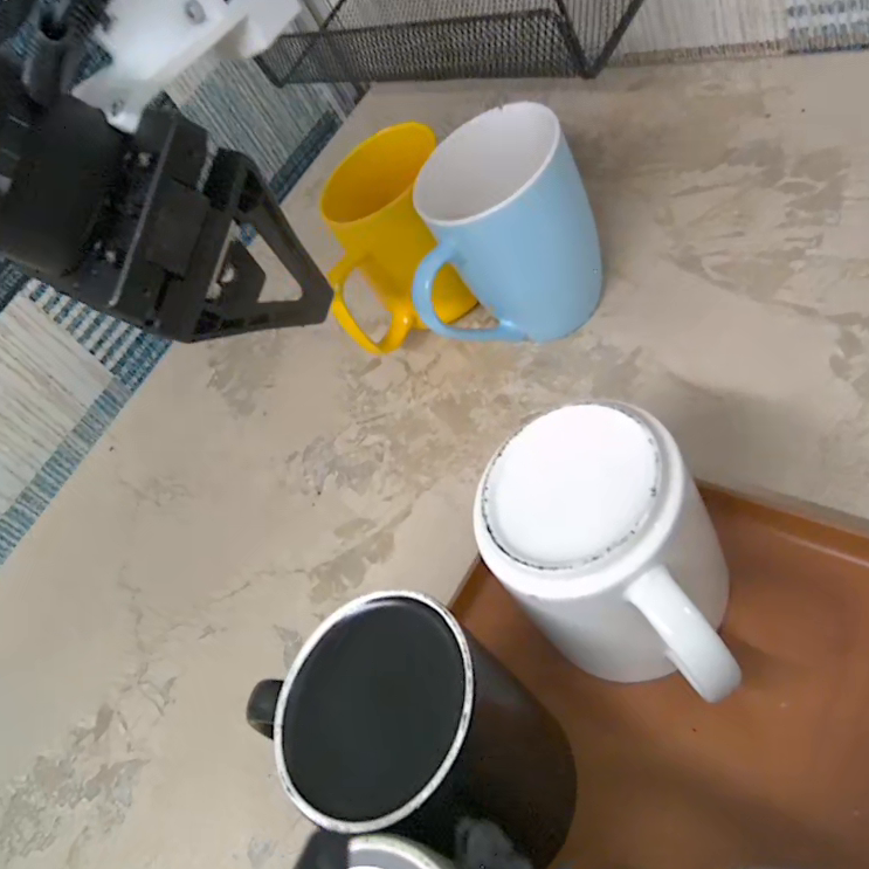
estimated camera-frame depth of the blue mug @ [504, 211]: 15.1 inches.
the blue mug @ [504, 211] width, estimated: 3.6 inches.
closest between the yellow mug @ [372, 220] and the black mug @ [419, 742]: The black mug.
